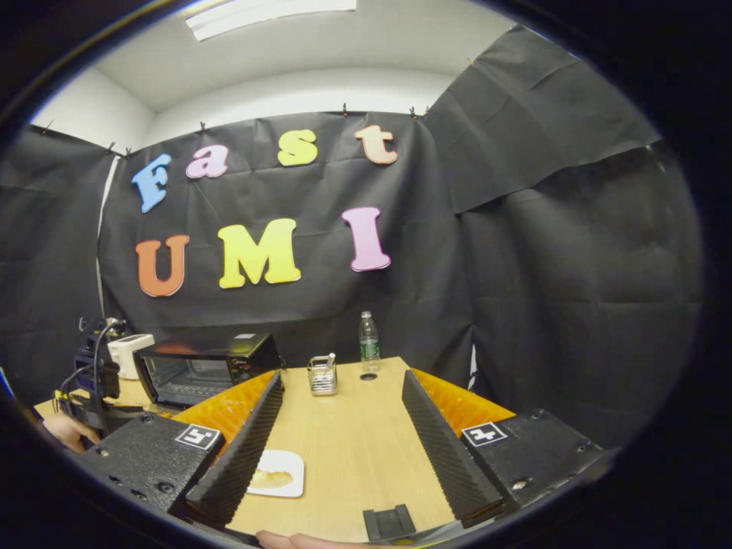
- the surface at <477, 243> camera range: 0.95 m
- sensor-to-oven at <204, 366> distance: 0.59 m
- the surface at <350, 330> camera range: 0.99 m
- farthest of the surface at <281, 193> and the surface at <289, 444>: the surface at <281, 193>
